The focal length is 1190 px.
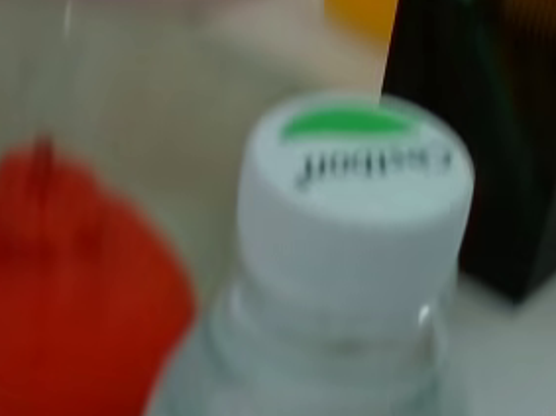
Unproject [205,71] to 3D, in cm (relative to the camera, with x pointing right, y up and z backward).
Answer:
(-2.5, 4.7, -41.8)

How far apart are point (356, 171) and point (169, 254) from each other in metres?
0.205

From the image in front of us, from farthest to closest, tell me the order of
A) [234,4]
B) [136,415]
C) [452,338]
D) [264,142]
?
[234,4]
[452,338]
[136,415]
[264,142]

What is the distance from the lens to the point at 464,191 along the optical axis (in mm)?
160

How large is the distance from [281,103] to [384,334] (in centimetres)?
24.3

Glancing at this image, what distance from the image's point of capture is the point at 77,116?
420 millimetres

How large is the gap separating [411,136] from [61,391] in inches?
7.15

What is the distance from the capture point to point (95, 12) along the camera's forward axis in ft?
1.401

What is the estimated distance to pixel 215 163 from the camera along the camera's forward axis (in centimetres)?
41.4

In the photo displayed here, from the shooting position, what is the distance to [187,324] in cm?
35.1

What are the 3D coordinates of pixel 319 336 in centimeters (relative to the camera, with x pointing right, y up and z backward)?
(0.6, -1.8, -16.6)

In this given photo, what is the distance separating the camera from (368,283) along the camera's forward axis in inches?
6.20

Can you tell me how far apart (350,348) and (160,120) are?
264mm

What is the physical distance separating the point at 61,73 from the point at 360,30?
0.168 meters

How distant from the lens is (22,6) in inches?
16.71

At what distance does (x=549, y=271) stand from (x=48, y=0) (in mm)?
215

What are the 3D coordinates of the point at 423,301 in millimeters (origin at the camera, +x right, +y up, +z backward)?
(20, -13, -165)

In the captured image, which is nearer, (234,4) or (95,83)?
(95,83)

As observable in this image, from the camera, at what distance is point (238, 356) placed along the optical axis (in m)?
0.177

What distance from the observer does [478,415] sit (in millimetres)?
364

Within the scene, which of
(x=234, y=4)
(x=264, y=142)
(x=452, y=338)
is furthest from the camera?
(x=234, y=4)

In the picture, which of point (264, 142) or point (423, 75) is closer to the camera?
point (264, 142)

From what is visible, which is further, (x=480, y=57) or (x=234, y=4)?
(x=234, y=4)
